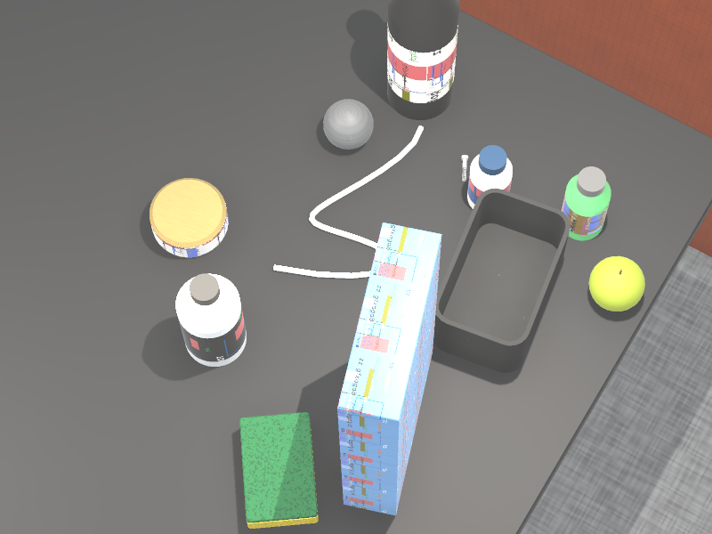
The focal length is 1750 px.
[request] How far away does the bottle at pixel (211, 319) sit from the point where this was shot?
[reply] Somewhere near 5.9 ft.
[request] How far away does the ball at pixel (348, 124) sit from the point where this was shot?
[reply] Somewhere near 6.4 ft.
[request] How far away does the box at pixel (388, 368) sit from the point where this was shot?
[reply] Somewhere near 5.1 ft.
[request] How far away does the sponge at pixel (279, 470) sit from the point where this was shot?
[reply] Somewhere near 5.9 ft.
